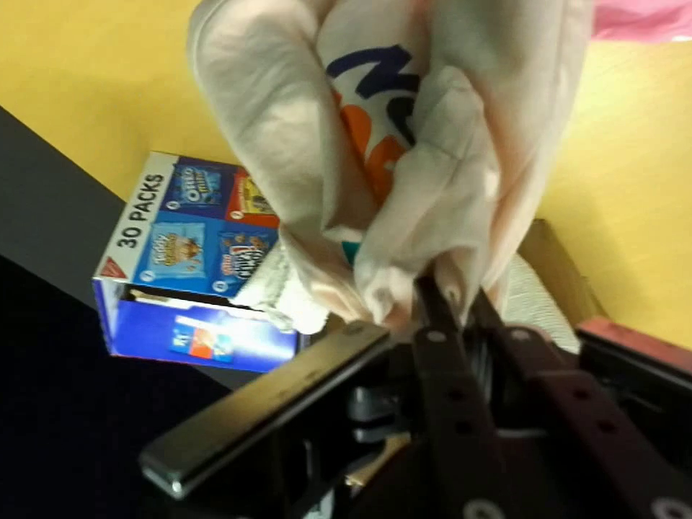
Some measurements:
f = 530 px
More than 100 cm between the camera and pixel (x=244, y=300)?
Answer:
no
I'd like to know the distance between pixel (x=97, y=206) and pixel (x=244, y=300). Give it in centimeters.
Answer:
approx. 145.3 cm
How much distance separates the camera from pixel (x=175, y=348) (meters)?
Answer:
approx. 0.687 m
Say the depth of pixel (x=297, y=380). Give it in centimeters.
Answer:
approx. 10.9 cm
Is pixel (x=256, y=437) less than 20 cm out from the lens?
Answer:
yes
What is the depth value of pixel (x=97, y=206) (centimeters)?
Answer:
approx. 185.6 cm
